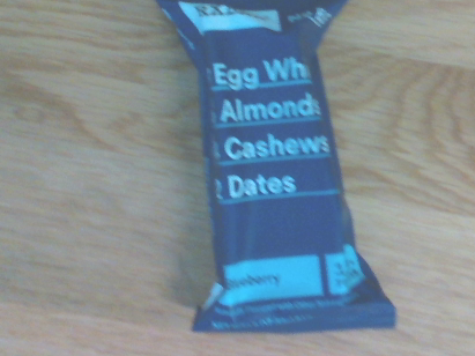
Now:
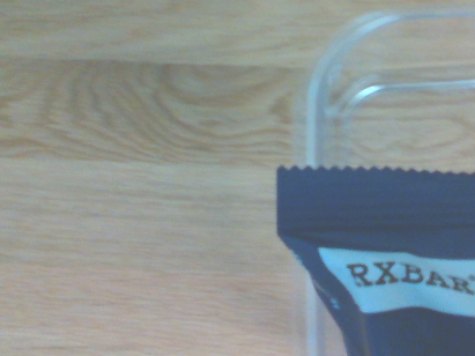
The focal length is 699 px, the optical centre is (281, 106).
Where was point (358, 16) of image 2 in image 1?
out of view
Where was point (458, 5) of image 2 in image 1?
out of view
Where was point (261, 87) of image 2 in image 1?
out of view
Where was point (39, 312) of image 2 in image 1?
out of view
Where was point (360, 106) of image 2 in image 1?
out of view
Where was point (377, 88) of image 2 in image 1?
out of view
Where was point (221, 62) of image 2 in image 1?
out of view
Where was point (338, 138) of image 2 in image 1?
out of view
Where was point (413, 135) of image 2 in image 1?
out of view
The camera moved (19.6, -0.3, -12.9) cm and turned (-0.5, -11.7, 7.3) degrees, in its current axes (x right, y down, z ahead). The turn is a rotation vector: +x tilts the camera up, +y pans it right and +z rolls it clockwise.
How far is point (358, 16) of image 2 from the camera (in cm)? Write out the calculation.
Match in image 1: out of view, so can't triangulate
Estimated depth: about 35.4 cm
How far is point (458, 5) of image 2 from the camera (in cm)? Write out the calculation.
Match in image 1: out of view, so can't triangulate
Estimated depth: about 35.4 cm
